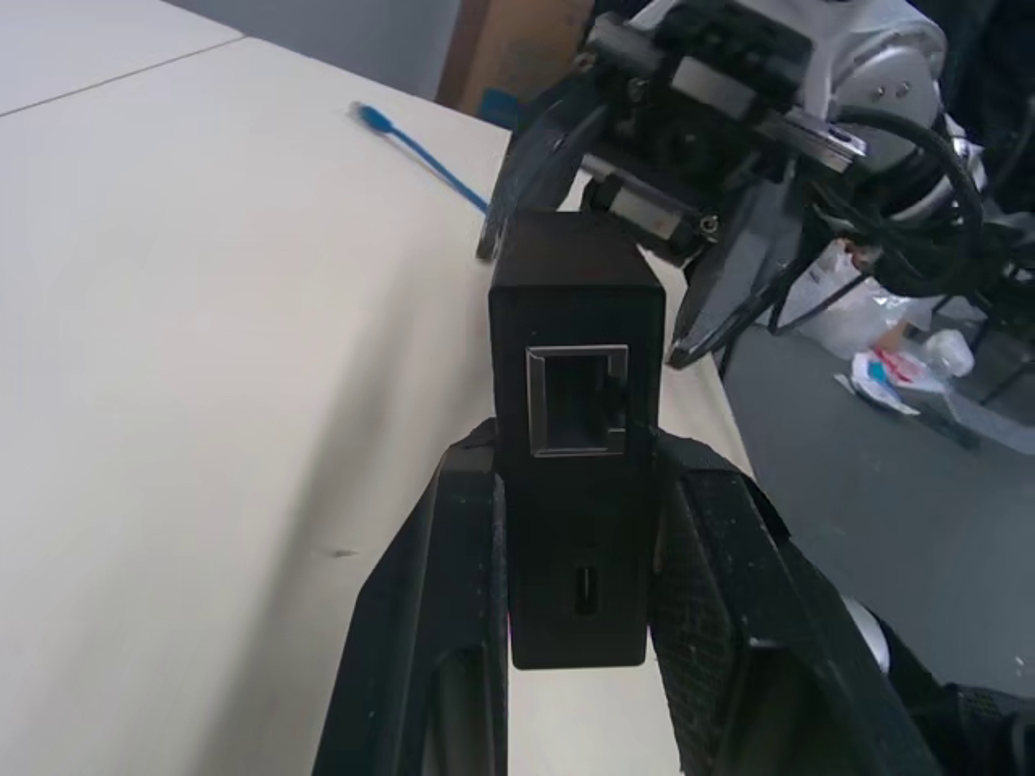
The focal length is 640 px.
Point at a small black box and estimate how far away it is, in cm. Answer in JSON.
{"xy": [576, 298], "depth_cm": 8.0}
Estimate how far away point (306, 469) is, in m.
0.21
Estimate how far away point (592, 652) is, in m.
0.09
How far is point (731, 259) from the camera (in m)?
0.14
